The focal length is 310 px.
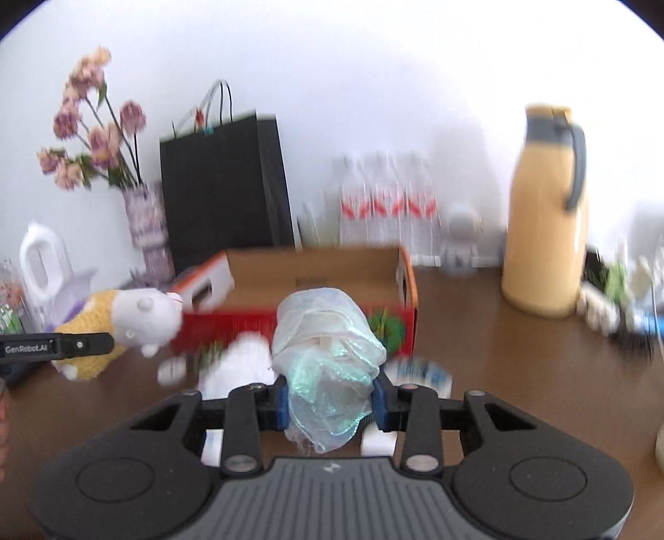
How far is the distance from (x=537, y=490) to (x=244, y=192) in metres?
0.564

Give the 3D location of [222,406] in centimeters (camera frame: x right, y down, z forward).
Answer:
(-3.4, 3.2, 8.5)

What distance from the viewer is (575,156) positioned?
0.257 meters

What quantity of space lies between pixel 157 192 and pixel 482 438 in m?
0.723

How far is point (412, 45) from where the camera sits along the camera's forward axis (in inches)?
17.00

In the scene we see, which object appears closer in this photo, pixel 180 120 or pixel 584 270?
pixel 584 270

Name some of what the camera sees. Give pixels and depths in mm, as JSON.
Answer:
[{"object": "tabletop", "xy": [518, 353], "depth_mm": 313}]

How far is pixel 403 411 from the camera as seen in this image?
0.091 metres

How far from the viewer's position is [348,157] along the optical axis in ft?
1.743

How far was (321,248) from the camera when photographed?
1.705 ft

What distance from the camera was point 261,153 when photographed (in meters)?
0.490

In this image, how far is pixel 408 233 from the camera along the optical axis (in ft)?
1.824

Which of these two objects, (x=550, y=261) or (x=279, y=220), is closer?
(x=550, y=261)

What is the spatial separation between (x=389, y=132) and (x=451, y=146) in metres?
0.123

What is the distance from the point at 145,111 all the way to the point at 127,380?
0.673 metres

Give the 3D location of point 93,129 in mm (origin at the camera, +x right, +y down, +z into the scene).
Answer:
(-489, -343, 412)

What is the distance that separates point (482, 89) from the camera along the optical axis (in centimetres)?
44.2

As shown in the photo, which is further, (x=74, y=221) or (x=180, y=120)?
(x=74, y=221)
